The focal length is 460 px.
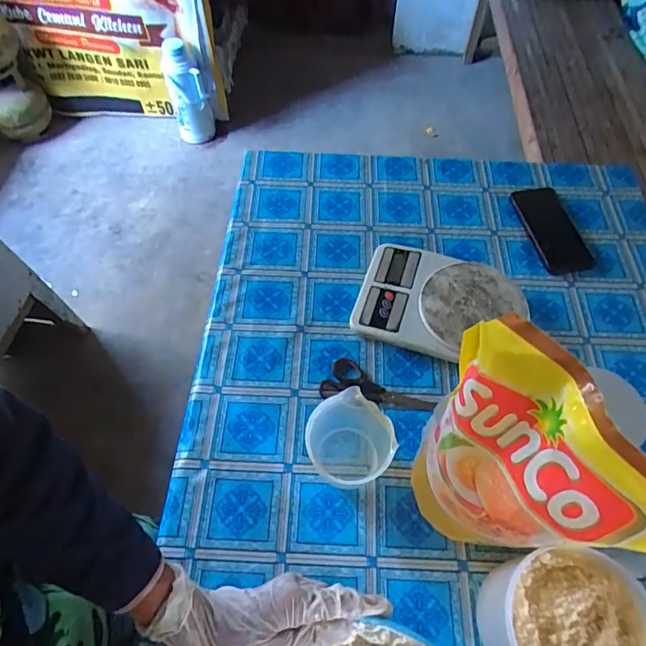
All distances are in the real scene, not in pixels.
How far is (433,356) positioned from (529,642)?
322 mm

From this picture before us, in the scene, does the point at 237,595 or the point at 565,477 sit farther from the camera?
the point at 237,595

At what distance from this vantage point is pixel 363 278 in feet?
2.244

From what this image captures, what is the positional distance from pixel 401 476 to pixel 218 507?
21.6 cm

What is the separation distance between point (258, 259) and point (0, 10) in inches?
70.90

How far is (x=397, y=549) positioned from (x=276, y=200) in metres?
0.542

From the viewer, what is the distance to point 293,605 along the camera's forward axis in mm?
374

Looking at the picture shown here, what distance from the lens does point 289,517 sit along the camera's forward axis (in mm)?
529

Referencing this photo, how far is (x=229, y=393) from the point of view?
0.602 metres

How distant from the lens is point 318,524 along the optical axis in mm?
525

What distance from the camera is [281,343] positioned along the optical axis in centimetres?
64.0

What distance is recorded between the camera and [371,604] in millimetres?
395

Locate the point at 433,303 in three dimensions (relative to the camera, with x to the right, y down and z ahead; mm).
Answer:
(148, -27, 624)

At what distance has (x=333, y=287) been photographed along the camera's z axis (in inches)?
26.89

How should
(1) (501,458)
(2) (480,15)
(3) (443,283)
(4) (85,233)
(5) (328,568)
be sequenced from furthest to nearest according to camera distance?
(2) (480,15), (4) (85,233), (3) (443,283), (5) (328,568), (1) (501,458)

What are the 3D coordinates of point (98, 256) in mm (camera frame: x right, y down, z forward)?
(-743, -220, 1538)

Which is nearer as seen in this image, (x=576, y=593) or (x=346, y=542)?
(x=576, y=593)

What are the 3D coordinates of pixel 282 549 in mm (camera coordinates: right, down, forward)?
(-45, 250, 513)

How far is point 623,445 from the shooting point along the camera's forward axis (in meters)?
0.290

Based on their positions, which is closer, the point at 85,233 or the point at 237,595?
the point at 237,595

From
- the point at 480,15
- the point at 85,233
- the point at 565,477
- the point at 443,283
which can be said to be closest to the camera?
the point at 565,477

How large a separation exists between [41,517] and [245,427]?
0.264 metres

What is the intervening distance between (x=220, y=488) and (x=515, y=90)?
4.668ft
